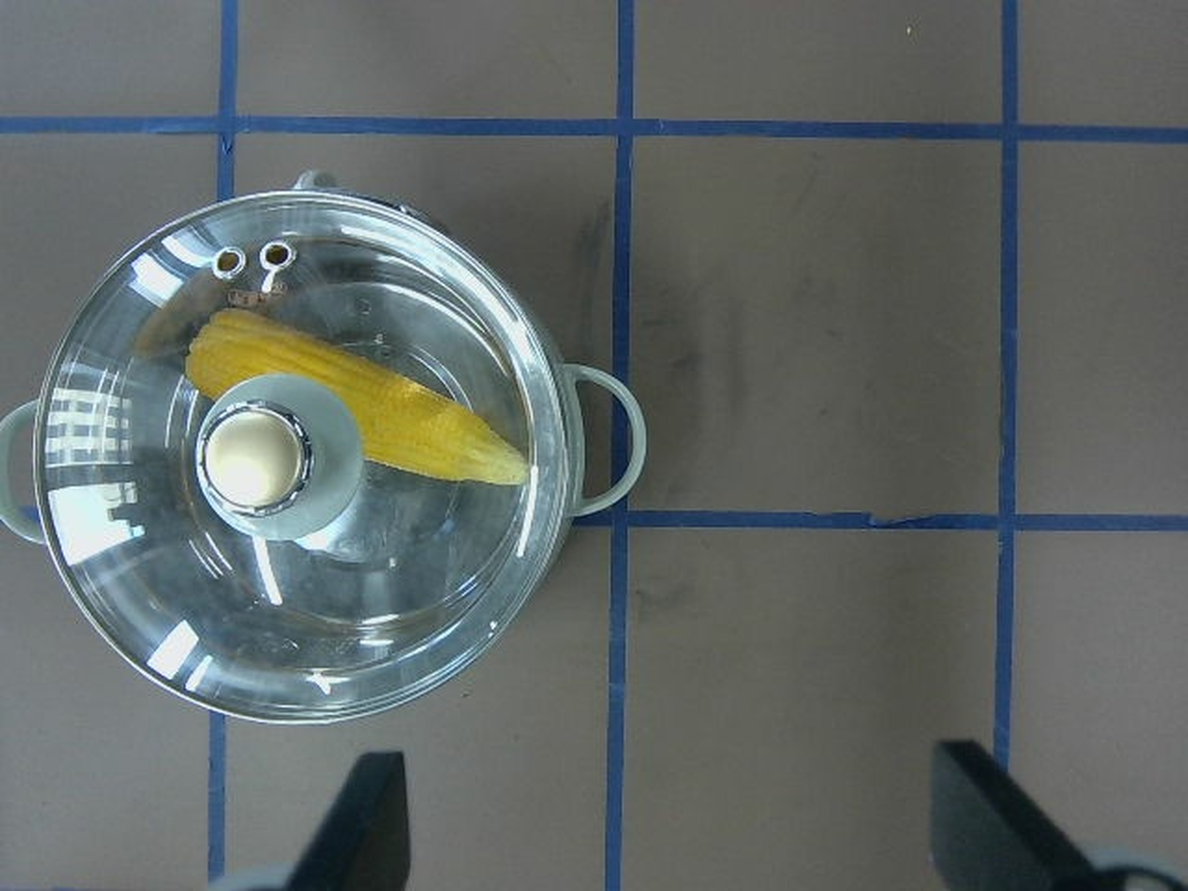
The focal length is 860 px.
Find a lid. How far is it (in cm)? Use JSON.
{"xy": [283, 576], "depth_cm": 47.1}
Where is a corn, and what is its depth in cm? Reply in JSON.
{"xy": [418, 431], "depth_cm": 43.1}
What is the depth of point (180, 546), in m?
0.437
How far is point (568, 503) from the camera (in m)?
0.396
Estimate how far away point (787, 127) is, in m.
0.520
